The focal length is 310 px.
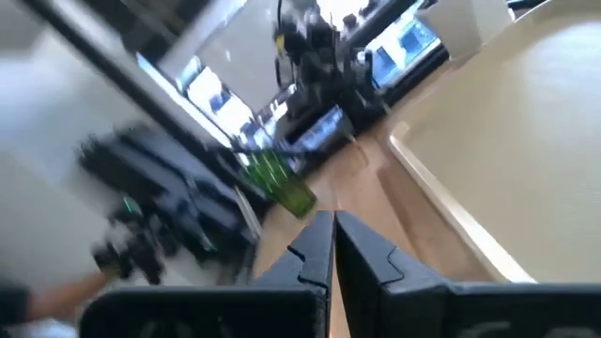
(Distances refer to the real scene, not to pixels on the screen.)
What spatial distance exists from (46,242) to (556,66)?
276.8 centimetres

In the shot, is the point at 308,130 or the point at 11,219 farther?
the point at 11,219

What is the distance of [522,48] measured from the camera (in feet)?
1.58

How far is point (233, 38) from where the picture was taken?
110.83 inches

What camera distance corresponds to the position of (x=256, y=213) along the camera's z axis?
83.0 centimetres

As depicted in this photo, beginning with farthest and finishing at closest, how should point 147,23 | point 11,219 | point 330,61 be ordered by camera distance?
point 147,23
point 11,219
point 330,61

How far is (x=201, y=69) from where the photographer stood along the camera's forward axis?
2.93m

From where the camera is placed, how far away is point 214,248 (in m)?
0.91

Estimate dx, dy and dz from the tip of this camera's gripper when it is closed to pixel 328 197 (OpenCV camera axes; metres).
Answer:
(0.037, 0.037, 0.515)

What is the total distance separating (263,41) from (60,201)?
2081 mm

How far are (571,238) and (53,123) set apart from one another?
3.01 meters

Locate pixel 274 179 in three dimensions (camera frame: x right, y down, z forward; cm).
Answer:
(-6.1, 1.9, 62.0)

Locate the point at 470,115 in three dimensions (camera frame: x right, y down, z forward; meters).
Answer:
(0.248, -0.082, 0.454)

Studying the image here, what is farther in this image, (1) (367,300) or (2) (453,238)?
(2) (453,238)

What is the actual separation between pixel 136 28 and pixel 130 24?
6.1cm

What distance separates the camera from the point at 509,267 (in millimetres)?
249

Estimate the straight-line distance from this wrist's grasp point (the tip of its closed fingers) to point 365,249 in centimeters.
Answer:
3.5

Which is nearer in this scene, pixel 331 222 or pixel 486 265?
pixel 331 222

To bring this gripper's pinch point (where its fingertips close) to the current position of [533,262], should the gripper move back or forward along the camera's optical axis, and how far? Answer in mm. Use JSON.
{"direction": "forward", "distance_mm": 133}

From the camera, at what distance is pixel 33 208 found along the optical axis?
209.0 cm

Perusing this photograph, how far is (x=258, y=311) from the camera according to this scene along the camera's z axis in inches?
1.37

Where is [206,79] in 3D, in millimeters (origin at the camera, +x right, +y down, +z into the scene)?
(-961, -888, 2966)

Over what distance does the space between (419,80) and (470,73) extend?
0.19 metres

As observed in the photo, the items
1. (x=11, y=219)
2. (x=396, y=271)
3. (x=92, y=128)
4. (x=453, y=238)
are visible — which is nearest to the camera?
(x=396, y=271)

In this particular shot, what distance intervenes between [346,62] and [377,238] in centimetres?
55.0

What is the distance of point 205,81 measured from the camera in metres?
2.97

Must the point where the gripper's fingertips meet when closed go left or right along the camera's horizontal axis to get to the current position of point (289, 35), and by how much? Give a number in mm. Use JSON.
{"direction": "left", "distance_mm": 40}
